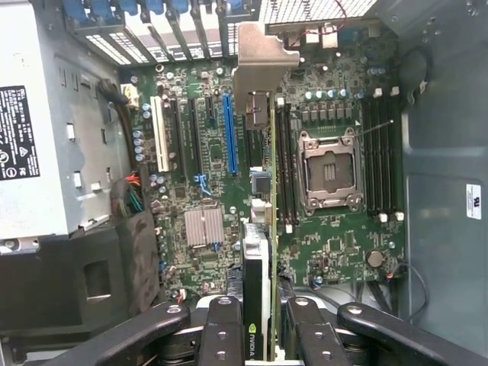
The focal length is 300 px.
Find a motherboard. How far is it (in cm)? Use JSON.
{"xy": [341, 235], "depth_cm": 37.4}
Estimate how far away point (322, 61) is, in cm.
35.2
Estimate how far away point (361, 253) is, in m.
0.377
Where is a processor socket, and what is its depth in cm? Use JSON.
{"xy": [329, 171], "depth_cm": 36.3}
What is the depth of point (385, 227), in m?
0.375
